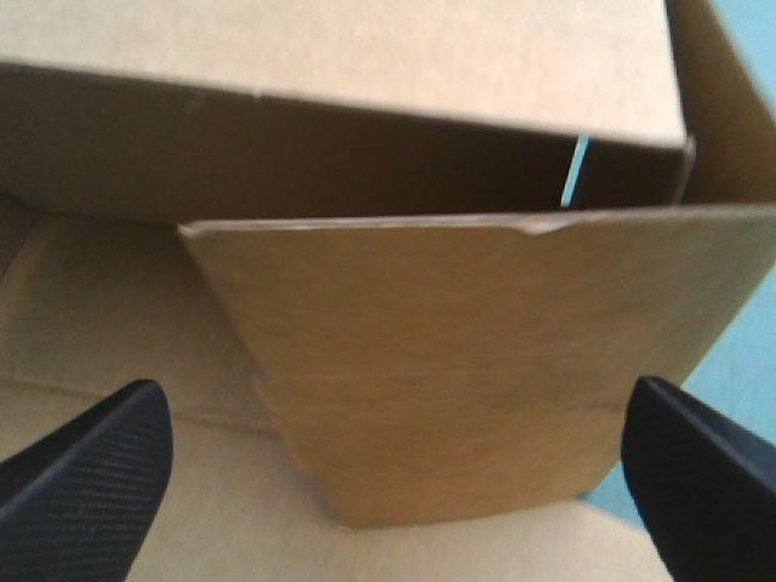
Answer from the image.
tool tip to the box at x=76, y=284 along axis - 7 inches
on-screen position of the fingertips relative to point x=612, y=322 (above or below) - below
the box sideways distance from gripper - left 6 inches
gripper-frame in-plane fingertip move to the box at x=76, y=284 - left 6 inches; down 2 inches
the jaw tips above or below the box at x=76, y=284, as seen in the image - below
